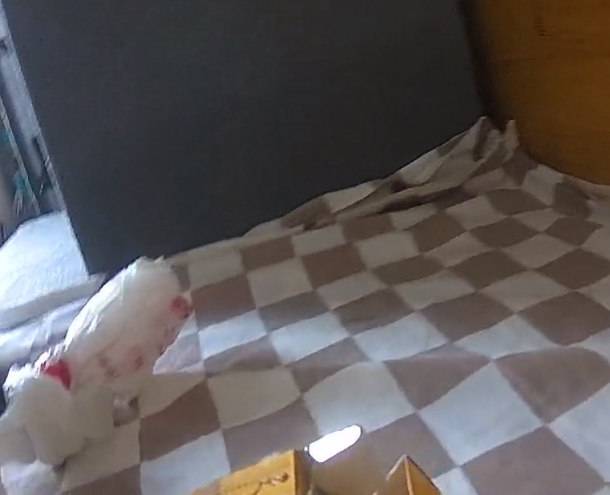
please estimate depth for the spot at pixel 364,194 17.9 inches
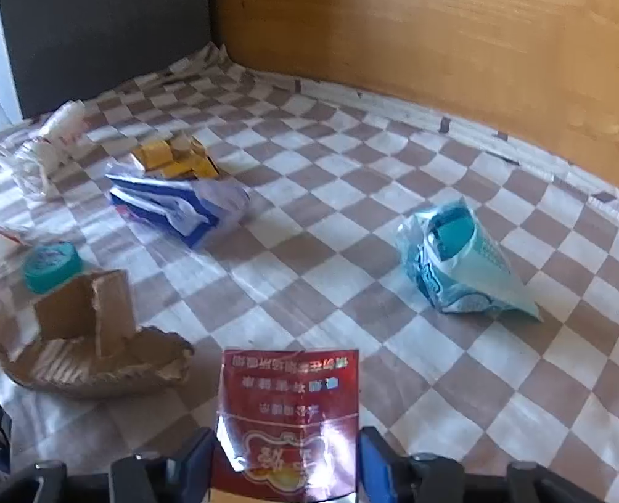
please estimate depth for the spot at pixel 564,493 2.7 inches
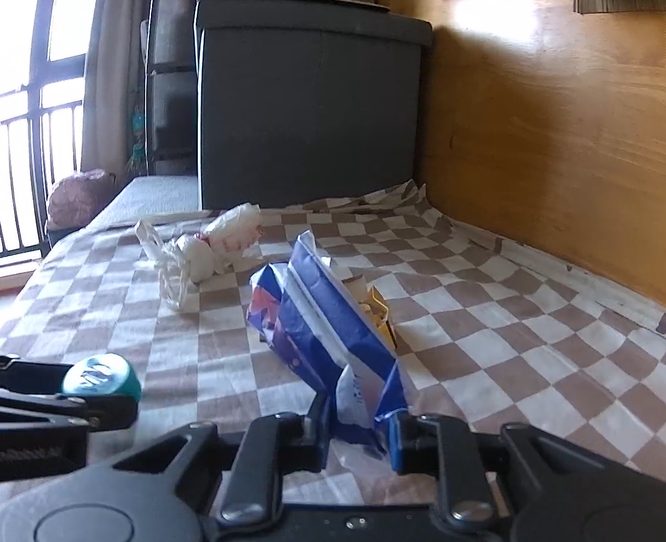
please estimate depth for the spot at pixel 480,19 17.7 inches
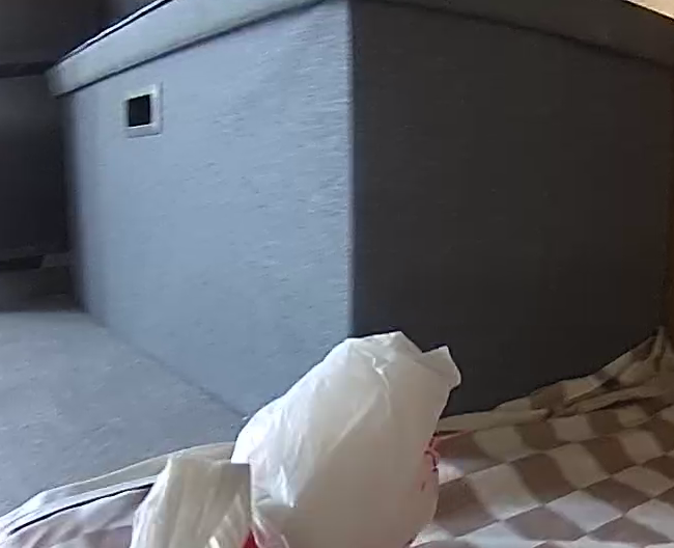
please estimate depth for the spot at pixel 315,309 20.3 inches
